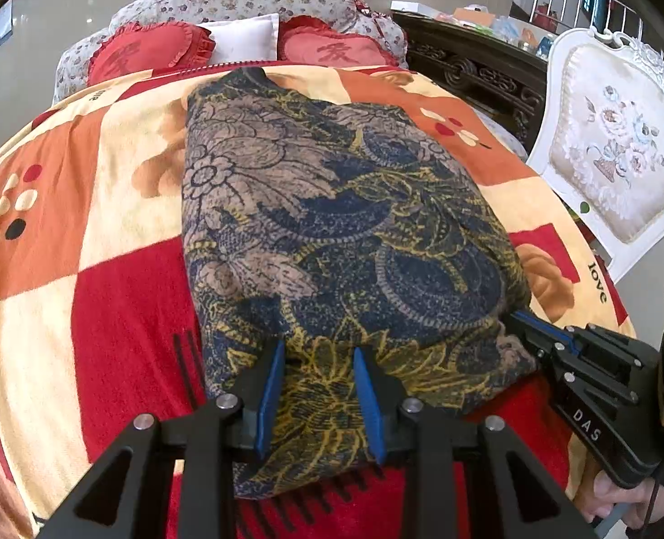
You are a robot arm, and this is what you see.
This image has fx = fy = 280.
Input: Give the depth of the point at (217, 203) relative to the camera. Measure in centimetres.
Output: 12.7 cm or so.
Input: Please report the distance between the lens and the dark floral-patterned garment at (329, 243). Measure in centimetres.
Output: That's 13.1 cm.
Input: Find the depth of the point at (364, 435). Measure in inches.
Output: It's about 4.0 in away.
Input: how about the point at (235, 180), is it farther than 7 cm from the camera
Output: Yes
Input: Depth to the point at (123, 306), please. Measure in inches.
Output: The depth is 4.9 in.
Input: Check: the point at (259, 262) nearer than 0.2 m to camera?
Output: Yes
